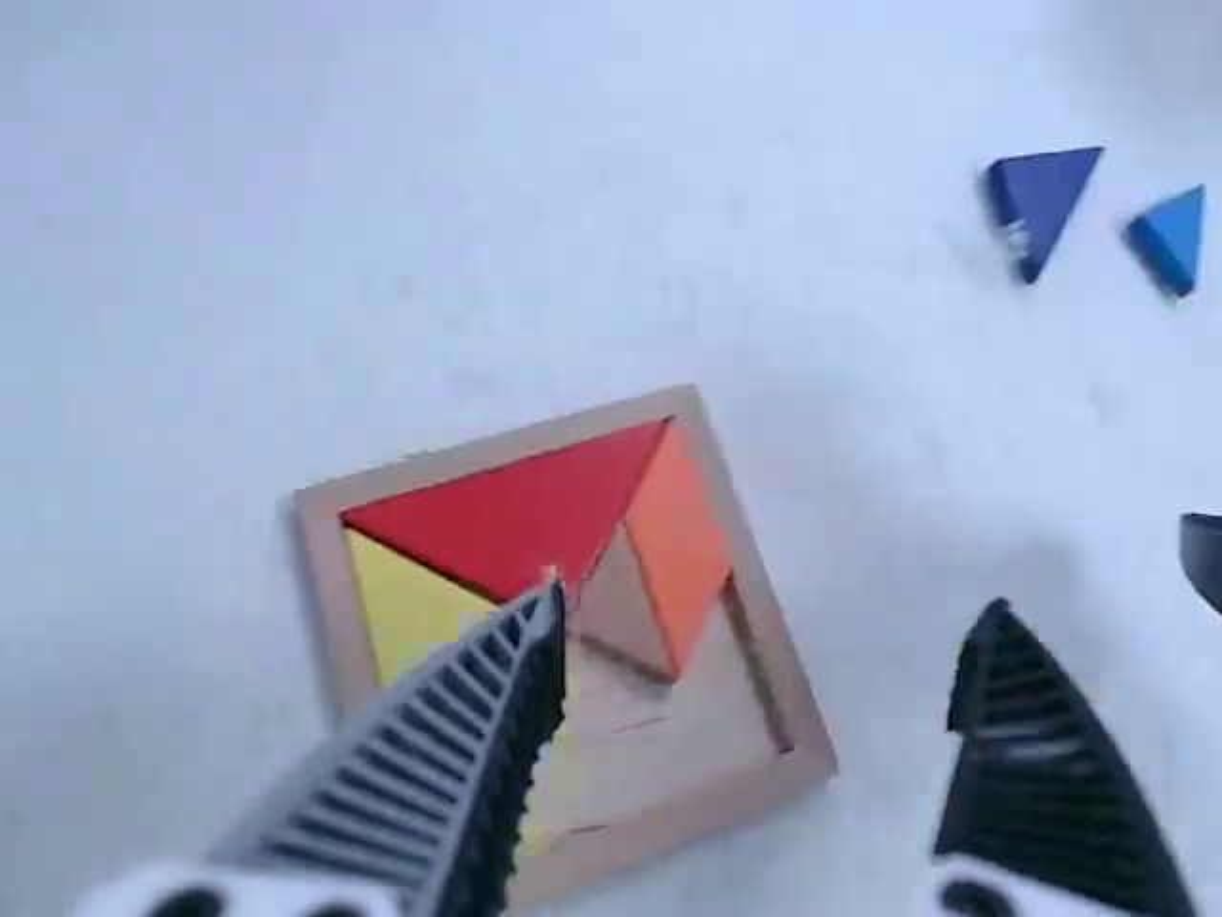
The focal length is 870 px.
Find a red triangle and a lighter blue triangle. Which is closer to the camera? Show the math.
Red triangle: at (508, 512), depth ~ 22.9 cm
Lighter blue triangle: at (1167, 235), depth ~ 27.8 cm
Depths: 22.9 < 27.8
Closer: red triangle
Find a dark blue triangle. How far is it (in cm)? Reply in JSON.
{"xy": [1043, 199], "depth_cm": 27.9}
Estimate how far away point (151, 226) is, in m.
0.24
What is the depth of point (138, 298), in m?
0.24
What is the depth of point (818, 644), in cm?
23.8
